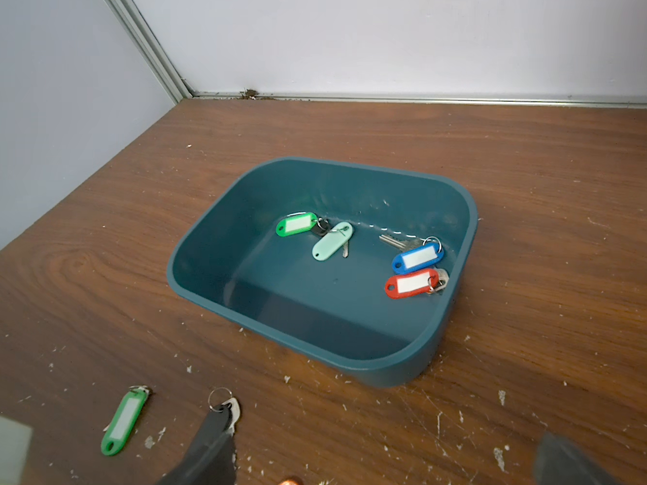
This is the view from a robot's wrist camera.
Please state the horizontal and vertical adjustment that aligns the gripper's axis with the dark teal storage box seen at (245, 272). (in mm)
It's 138 mm left and 73 mm down.
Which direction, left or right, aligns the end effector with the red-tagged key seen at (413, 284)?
right
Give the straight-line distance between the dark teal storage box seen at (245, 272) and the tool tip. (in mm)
Looks like 298 mm.
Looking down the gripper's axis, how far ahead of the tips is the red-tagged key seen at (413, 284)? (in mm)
It's 194 mm.
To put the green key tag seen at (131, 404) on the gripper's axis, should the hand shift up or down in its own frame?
It's down in the gripper's frame.
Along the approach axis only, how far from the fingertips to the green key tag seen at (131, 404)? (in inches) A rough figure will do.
The green key tag seen at (131, 404): 6 in.
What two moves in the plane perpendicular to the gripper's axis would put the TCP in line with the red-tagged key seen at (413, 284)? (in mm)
It's 37 mm right and 53 mm down.
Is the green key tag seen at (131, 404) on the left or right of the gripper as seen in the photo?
left
